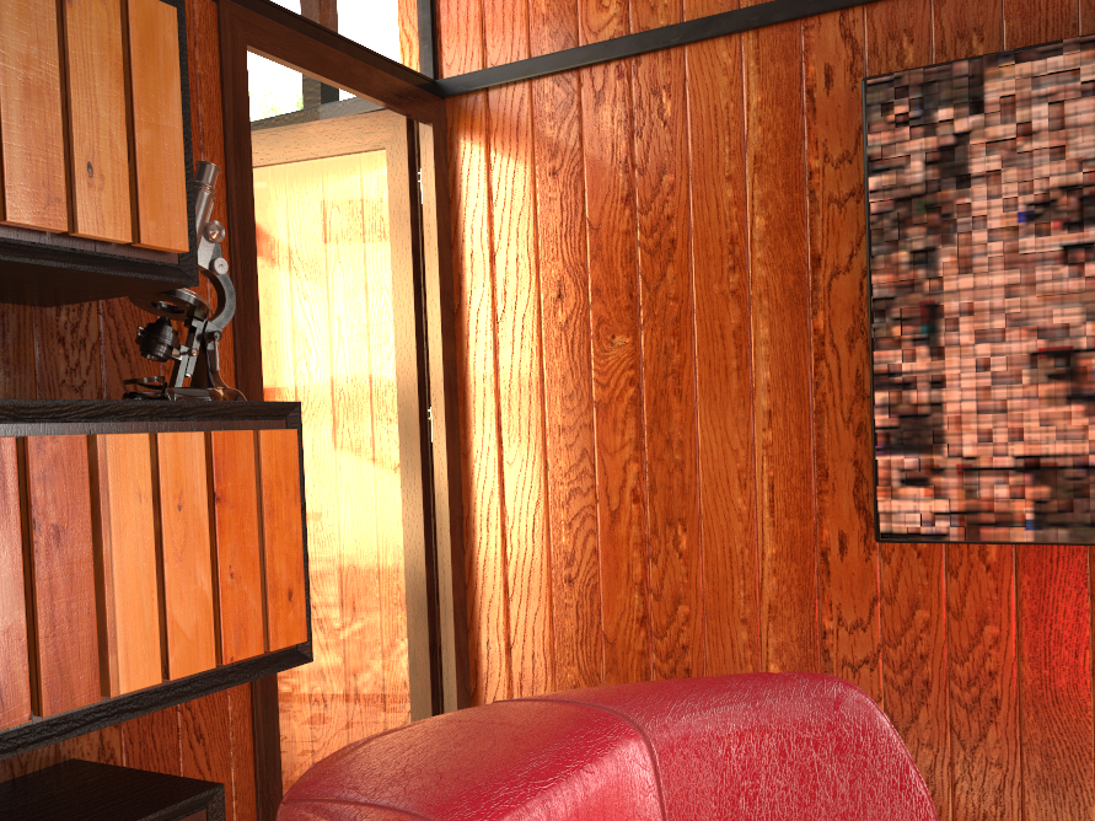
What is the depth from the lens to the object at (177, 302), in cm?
155.3
